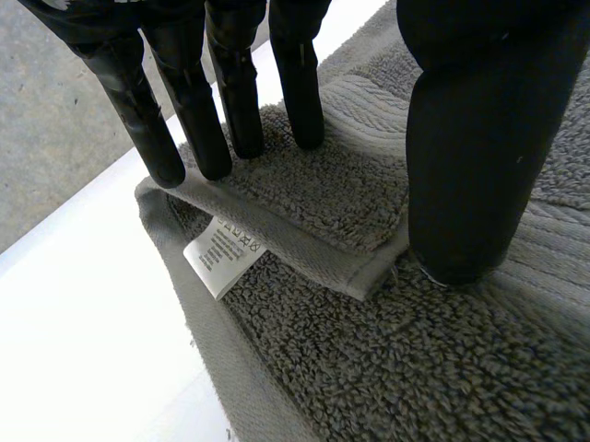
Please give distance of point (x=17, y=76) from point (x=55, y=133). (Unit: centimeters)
8.3 cm.
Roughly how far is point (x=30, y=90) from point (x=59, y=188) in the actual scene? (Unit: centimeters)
14.2 cm.
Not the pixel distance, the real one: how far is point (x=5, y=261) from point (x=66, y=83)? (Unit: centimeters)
26.5 cm.
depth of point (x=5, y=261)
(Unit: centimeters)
48.5 cm.
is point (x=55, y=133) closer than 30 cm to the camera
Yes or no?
No.
